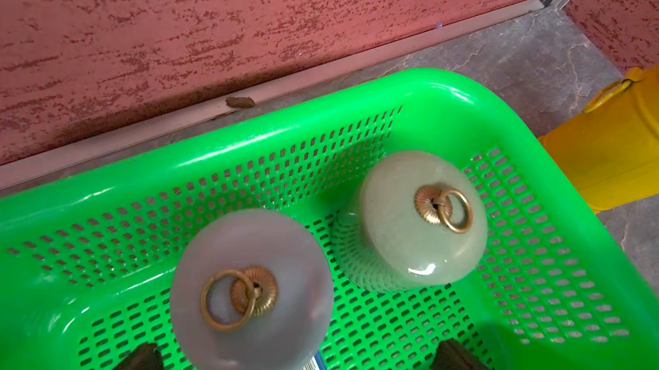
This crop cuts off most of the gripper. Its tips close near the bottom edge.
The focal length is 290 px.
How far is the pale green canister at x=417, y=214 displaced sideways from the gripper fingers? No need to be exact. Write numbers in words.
right by sixty-seven millimetres
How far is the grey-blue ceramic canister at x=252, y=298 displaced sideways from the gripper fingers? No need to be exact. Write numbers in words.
left by twenty millimetres
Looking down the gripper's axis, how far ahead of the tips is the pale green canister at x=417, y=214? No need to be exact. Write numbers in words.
seventy-six millimetres
